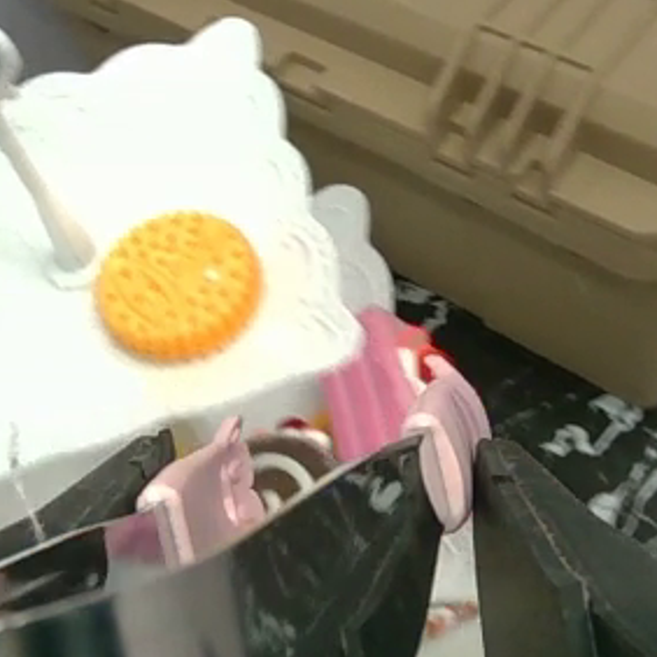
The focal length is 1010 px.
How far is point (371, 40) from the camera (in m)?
0.43
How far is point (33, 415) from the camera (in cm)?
27.5
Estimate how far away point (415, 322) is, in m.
0.59
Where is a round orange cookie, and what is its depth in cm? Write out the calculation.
Location: (182, 266)
Endpoints: (96, 286), (262, 286)
Size in the image = 262 - 96 = 166 px
Physical size ≈ 4.8 cm
Distance = focal length · physical size / size in the image = 1010 · 4.8 / 166 = 29.2 cm
